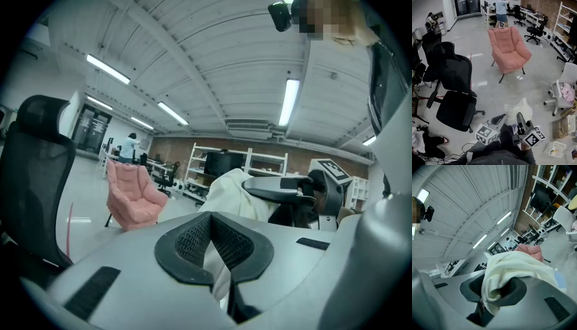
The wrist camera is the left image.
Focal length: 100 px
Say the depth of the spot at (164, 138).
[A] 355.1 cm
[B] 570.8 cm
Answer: B
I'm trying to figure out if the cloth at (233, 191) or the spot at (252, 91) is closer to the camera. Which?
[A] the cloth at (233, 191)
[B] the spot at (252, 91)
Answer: A
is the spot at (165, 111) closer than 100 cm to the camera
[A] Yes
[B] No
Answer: B
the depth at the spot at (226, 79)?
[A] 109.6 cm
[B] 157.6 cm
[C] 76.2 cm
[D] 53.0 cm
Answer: B
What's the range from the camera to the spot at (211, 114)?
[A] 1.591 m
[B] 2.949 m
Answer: B
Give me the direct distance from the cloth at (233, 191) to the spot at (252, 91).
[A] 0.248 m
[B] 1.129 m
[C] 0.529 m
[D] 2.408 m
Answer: D
